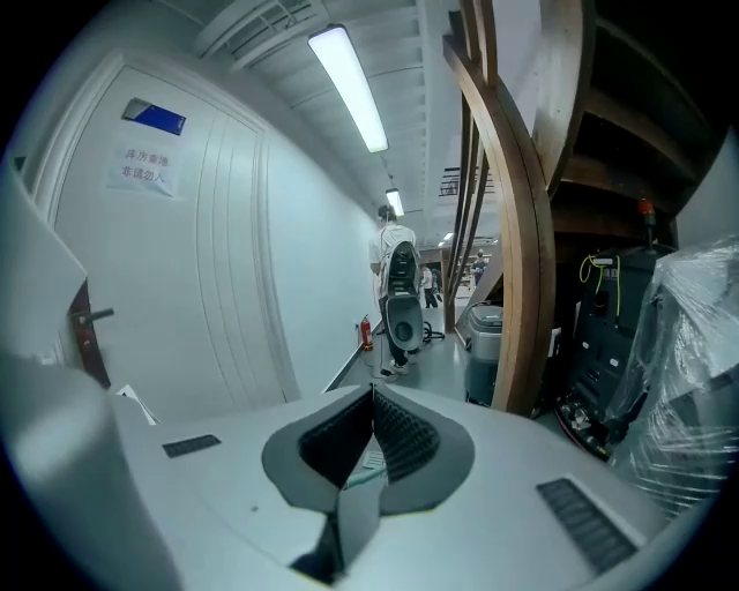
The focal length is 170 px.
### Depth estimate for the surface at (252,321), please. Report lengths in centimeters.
92.5 centimetres.

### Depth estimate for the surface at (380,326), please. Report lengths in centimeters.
363.8 centimetres.

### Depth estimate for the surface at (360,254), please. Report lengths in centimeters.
286.6 centimetres.

